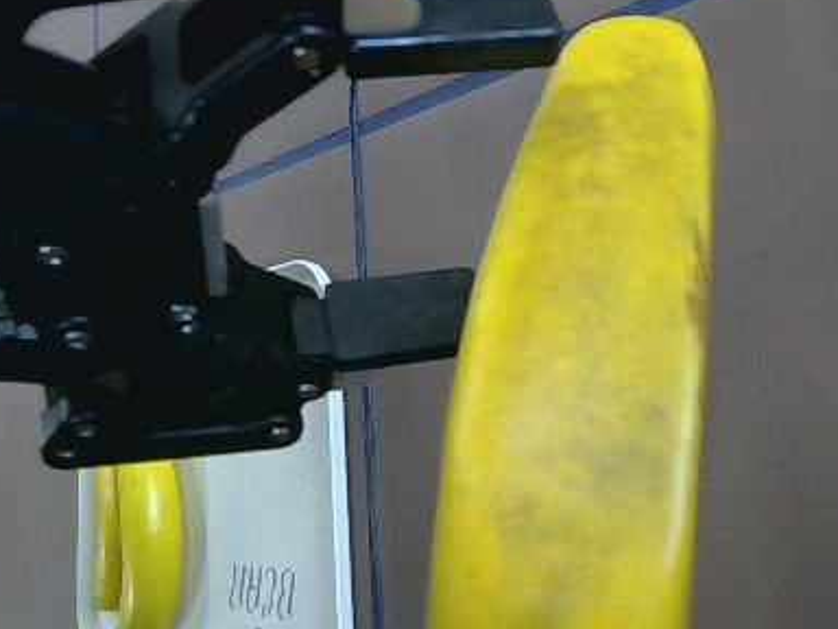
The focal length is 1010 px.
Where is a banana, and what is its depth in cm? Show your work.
Pixel: (572, 440)
Endpoints: (459, 354), (703, 369)
Size in pixels = sqrt((703 - 459)^2 + (369 - 354)^2) = 244 px
True size ≈ 3.3 cm
Depth = focal length * true size / size in pixels = 1010 * 3.3 / 244 = 13.7 cm
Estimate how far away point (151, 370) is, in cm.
22.0
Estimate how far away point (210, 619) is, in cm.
66.8
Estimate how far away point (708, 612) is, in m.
0.385
